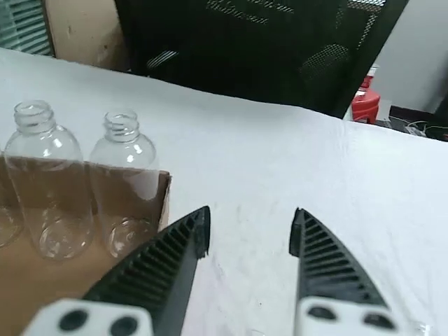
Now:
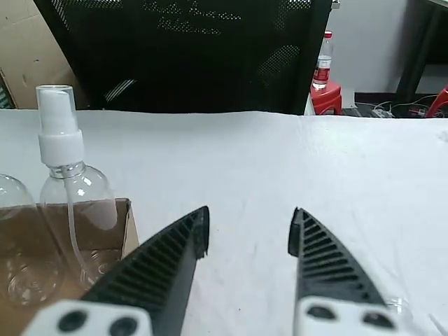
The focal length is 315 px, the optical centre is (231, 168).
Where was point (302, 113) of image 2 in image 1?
[342, 117]
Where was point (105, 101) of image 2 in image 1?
[146, 68]
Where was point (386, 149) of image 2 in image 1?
[427, 172]
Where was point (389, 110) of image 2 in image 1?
[423, 131]
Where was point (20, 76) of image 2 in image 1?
[66, 28]
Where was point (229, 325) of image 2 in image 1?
[246, 318]
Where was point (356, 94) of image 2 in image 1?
[392, 107]
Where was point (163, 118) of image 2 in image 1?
[205, 97]
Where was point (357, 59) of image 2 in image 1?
[401, 71]
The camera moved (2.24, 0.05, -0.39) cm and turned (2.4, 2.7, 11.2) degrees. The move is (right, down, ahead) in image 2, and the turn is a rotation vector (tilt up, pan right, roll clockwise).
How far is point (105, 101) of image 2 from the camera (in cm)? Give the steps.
In image 1: (146, 68)
Lens distortion: small
With the camera's turn undone = (146, 68) rotated by (-2.4, -2.7, -11.2) degrees = (114, 101)
Shift in x = 114 − 105 = 9 px, too small to triangulate
Depth by eye ≈ 63.2 cm
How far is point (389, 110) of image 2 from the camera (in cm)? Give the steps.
In image 1: (423, 131)
Lens distortion: small
With the camera's turn undone = (423, 131) rotated by (-2.4, -2.7, -11.2) degrees = (393, 111)
Shift in x = 393 − 389 = 4 px, too small to triangulate
Depth by eye ≈ 188.3 cm
